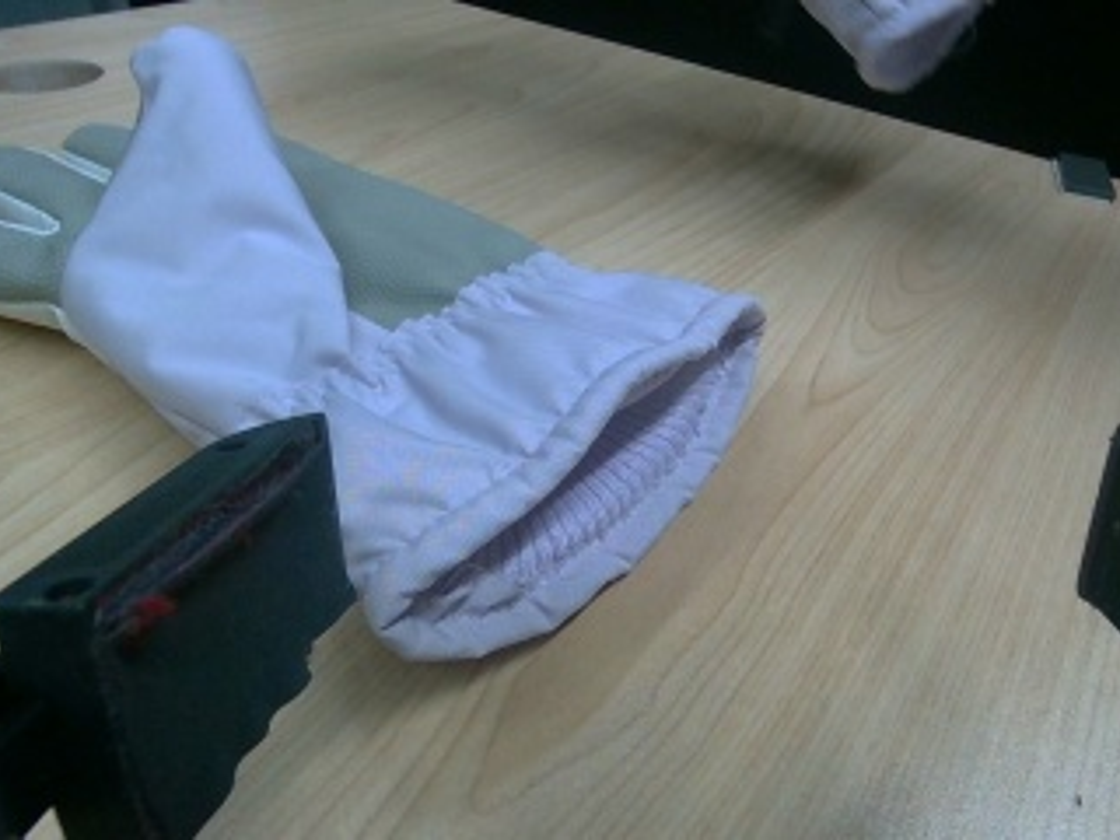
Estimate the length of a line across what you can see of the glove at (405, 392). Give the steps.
Actual span ≈ 14.9 cm
Endpoints: (84, 235), (665, 520)
Span in the image = √((665 - 84)² + (520 - 235)²) = 647 px
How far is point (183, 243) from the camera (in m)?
0.173
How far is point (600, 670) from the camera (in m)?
0.139
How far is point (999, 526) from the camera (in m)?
0.176
